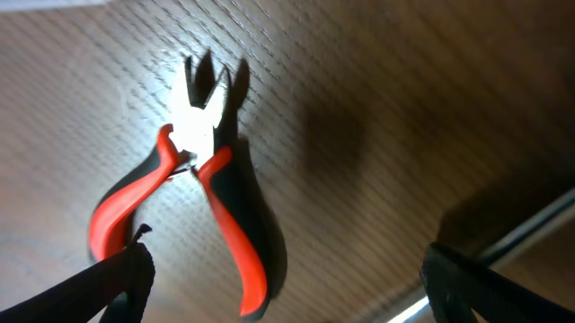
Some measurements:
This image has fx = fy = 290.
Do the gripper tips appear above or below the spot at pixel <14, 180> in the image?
below
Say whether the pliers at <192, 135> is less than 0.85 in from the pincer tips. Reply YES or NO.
NO
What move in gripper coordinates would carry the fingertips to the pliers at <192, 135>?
1.1 in to the left, 1.6 in up, 0.6 in forward
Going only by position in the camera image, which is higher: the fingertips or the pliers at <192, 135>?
the pliers at <192, 135>
